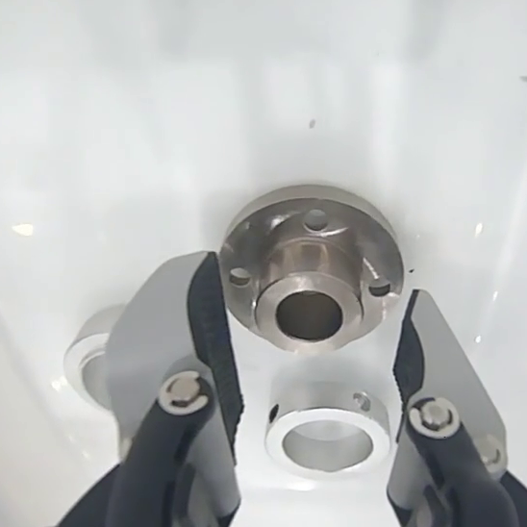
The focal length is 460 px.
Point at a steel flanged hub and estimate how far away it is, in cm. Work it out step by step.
Location: (307, 278)
Endpoints: (293, 187), (329, 349)
Apparent size = √((329 - 293)² + (349 - 187)²) = 166 px
Actual size ≈ 4.7 cm
Depth = focal length · actual size / apparent size = 460 · 4.7 / 166 = 13.0 cm
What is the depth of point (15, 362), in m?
0.18
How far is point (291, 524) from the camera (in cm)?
25.5
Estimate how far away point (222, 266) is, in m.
0.13
